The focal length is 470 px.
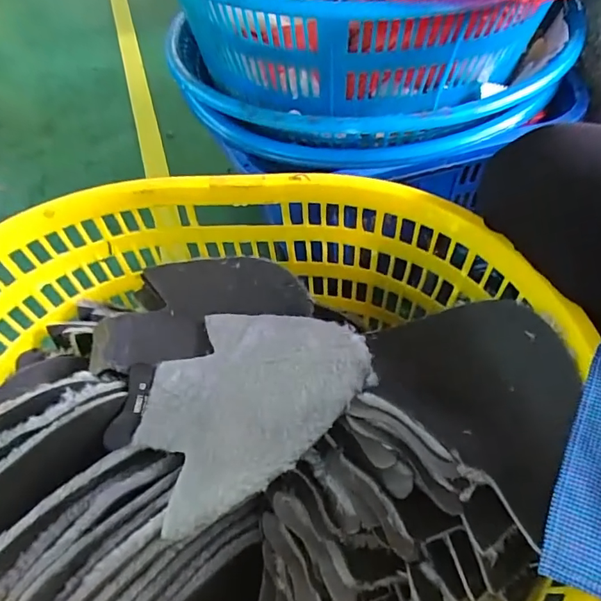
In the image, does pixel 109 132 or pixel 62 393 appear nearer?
pixel 62 393

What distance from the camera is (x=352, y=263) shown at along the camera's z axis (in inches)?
21.98

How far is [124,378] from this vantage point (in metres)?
0.445

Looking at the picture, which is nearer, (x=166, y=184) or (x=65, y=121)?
(x=166, y=184)

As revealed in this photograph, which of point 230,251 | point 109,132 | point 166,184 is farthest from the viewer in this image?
point 109,132

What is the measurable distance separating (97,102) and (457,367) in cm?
97.0

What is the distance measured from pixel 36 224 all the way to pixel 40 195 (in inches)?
20.64

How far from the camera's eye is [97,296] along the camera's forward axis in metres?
0.582

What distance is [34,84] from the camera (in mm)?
1189

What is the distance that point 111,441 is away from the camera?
384 mm

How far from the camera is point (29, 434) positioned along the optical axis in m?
0.373

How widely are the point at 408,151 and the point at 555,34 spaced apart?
0.243 metres

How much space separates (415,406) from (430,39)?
0.344 m

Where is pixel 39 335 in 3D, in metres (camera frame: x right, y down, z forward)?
(-0.305, 0.041, 0.551)

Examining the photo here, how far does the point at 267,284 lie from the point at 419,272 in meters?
0.169

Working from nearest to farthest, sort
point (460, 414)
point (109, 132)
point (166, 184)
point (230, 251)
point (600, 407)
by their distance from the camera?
point (600, 407) < point (460, 414) < point (166, 184) < point (230, 251) < point (109, 132)

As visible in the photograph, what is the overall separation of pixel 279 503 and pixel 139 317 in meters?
0.251

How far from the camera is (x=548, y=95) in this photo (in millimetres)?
541

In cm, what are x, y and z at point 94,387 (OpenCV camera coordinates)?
(-18.0, 7.6, 41.2)

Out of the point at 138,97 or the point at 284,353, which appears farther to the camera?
the point at 138,97

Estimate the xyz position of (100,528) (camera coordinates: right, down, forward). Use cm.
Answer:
(-14.7, 16.8, 34.7)

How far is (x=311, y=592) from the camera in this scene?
1.153 ft

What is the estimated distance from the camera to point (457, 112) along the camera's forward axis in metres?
0.484
